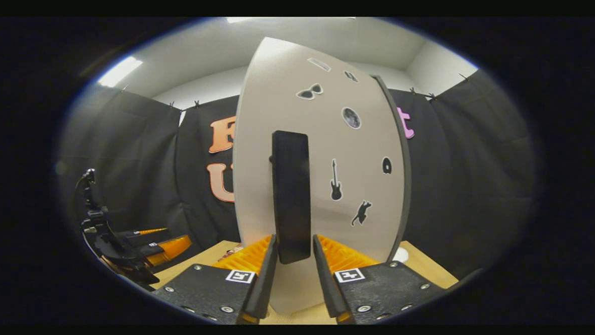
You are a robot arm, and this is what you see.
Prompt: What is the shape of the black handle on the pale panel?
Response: A long, narrow rectangle

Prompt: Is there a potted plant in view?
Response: No, there is no potted plant in view.

Prompt: Give me the direct distance from the door @ 322,156 to the point at 240,201. [inches] Format: JSON
Response: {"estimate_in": 3.8}

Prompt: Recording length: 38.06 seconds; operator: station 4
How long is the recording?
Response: 38.06 seconds

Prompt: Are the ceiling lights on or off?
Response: On

